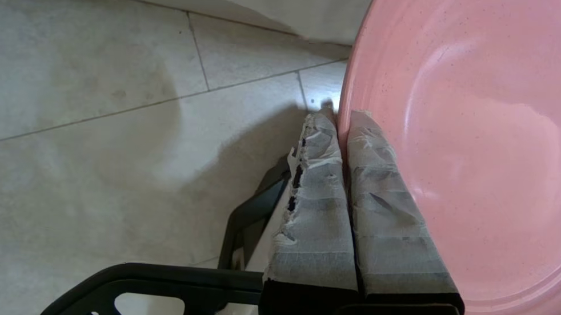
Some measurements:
Question: Which has the larger depth value, the surface at (520, 261) or the surface at (114, 136)?
Answer: The surface at (114, 136)

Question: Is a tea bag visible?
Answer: No

Question: I'm trying to figure out if the surface at (41, 255) or the plate at (514, 134) is closer to the camera. Which?
Answer: The plate at (514, 134)

Question: Please report the distance between the lens and the surface at (18, 65).
Answer: Around 690 mm

